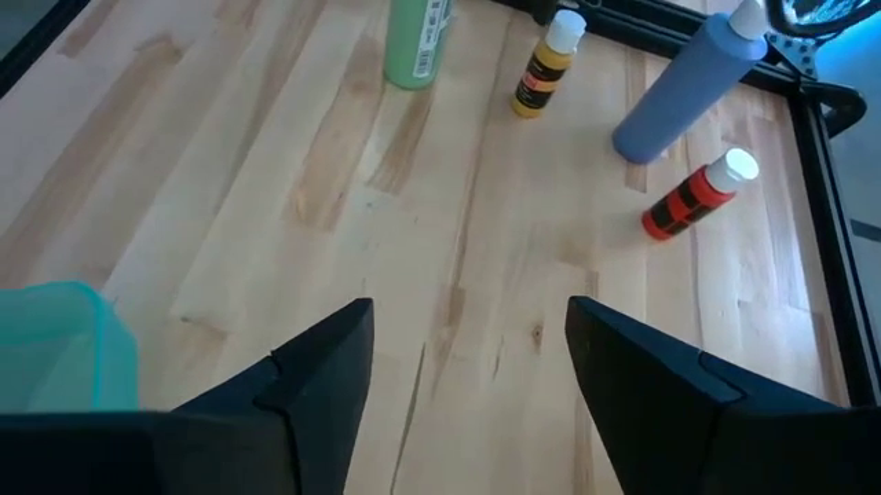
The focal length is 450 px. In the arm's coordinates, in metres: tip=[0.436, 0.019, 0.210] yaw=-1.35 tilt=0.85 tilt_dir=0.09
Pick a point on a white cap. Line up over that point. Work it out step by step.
White cap: at (733, 171)
Going straight down, the gripper lands at: (406, 421)
Error right in the image ≈ 0.224 m
Error up in the image ≈ 0.161 m
Image right, in the arm's axes = (cos(yaw), sin(yaw)) = (cos(-1.35), sin(-1.35)) = (0.219, -0.976)
Image up, in the arm's axes = (-sin(yaw), cos(yaw)) = (0.976, 0.219)
Move = error right × image right + error up × image up = 0.224 × (0.219, -0.976) + 0.161 × (0.976, 0.219) = (0.206, -0.183) m
New position = tip + move = (0.436, 0.019) + (0.206, -0.183) = (0.642, -0.164) m
Distance to move = √(0.206² + (-0.183)²) = 0.276 m
Lined up before moving (within 0.02 m)? 0.276 ≥ 0.02, so no
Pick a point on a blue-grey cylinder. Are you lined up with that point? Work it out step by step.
Blue-grey cylinder: at (720, 55)
Going straight down, the gripper lands at: (406, 421)
Error right in the image ≈ 0.212 m
Error up in the image ≈ 0.238 m
Image right, in the arm's axes = (cos(yaw), sin(yaw)) = (cos(-1.35), sin(-1.35)) = (0.219, -0.976)
Image up, in the arm's axes = (-sin(yaw), cos(yaw)) = (0.976, 0.219)
Move = error right × image right + error up × image up = 0.212 × (0.219, -0.976) + 0.238 × (0.976, 0.219) = (0.279, -0.155) m
New position = tip + move = (0.436, 0.019) + (0.279, -0.155) = (0.715, -0.136) m
Distance to move = √(0.279² + (-0.155)²) = 0.319 m
Lined up (within 0.02 m)? 0.319 ≥ 0.02, so no
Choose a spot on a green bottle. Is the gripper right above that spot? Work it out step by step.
Green bottle: at (410, 25)
Going straight down, the gripper lands at: (406, 421)
Error right in the image ≈ -0.013 m
Error up in the image ≈ 0.291 m
Image right, in the arm's axes = (cos(yaw), sin(yaw)) = (cos(-1.35), sin(-1.35)) = (0.219, -0.976)
Image up, in the arm's axes = (-sin(yaw), cos(yaw)) = (0.976, 0.219)
Move = error right × image right + error up × image up = -0.013 × (0.219, -0.976) + 0.291 × (0.976, 0.219) = (0.281, 0.076) m
New position = tip + move = (0.436, 0.019) + (0.281, 0.076) = (0.717, 0.095) m
Distance to move = √(0.281² + 0.076²) = 0.291 m
Lined up (within 0.02 m)? 0.291 ≥ 0.02, so no
